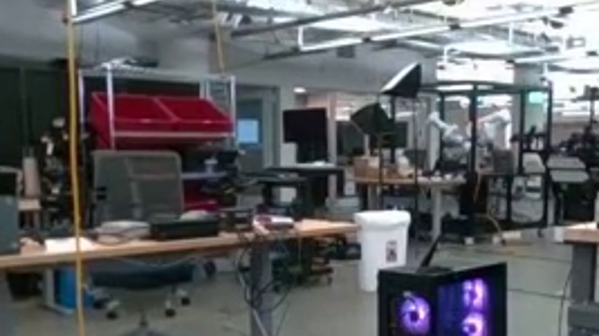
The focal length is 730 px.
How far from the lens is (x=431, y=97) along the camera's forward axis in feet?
16.862

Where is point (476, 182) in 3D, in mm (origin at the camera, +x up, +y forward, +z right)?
(-109, 4928, 1202)

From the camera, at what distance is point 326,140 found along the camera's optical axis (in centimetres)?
474.4

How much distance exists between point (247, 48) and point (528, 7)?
1.963m

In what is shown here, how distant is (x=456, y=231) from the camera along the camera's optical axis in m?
4.924

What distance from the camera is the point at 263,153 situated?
5040 millimetres

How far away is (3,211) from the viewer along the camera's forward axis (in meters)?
1.988

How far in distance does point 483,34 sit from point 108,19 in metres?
2.593

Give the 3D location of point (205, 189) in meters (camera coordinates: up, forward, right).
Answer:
(-0.101, 3.186, -0.409)

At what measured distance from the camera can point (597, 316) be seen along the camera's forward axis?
2.346 metres

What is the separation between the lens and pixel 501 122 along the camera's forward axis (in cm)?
509.7

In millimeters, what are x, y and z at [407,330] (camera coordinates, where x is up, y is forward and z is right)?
(-551, 2406, 364)

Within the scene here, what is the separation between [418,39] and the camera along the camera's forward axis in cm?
527.3

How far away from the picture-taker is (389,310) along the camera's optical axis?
8.093 feet

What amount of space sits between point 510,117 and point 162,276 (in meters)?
3.178
